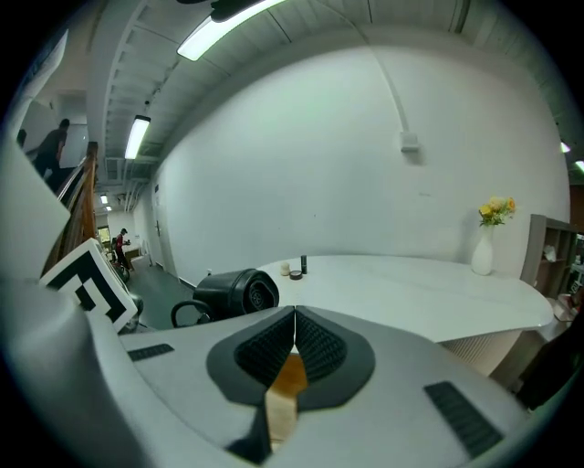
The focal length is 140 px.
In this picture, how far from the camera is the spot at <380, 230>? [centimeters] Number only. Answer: 64.1
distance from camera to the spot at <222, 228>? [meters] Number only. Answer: 1.175
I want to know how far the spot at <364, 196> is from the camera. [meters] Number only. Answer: 0.646
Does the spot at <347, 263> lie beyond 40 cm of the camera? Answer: Yes
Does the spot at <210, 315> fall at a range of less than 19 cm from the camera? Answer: Yes
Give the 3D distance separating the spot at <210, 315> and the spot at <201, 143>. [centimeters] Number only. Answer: 177.7
